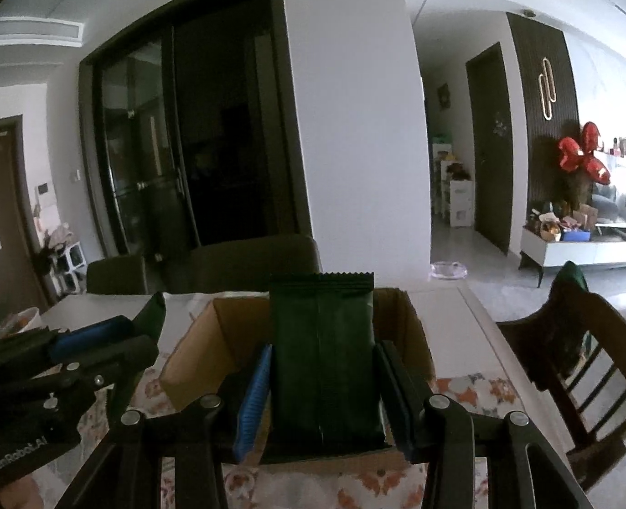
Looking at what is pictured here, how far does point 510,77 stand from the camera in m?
1.61

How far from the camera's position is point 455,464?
44 mm

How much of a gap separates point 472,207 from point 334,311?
3.59 meters

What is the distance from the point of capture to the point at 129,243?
5.736ft

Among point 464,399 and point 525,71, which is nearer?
point 464,399

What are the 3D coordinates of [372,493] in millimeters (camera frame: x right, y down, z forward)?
(59, 242, 205)

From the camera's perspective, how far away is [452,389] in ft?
1.03

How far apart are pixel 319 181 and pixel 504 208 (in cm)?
210.0

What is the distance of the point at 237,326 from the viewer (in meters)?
0.34

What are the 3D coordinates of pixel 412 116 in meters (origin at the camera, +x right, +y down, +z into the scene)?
(0.453, -0.650, 1.139)

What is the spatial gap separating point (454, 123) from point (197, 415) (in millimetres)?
4147

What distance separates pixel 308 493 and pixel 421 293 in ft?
1.48

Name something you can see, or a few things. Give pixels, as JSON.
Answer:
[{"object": "wooden chair", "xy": [585, 350]}]

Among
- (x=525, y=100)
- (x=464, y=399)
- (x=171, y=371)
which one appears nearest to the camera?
(x=171, y=371)

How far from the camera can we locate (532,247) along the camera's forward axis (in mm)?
1747

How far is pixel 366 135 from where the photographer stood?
47.44 inches

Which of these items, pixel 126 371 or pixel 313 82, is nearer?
pixel 126 371

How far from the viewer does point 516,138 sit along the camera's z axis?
182.2 cm
